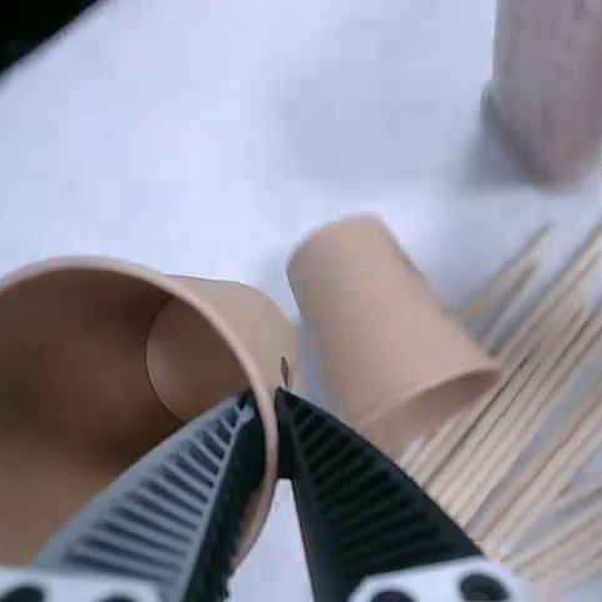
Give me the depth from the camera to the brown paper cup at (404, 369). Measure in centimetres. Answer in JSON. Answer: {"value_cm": 21.4}
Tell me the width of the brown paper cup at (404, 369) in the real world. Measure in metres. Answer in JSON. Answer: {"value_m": 0.056}
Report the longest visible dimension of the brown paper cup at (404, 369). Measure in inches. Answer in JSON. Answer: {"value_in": 4.2}
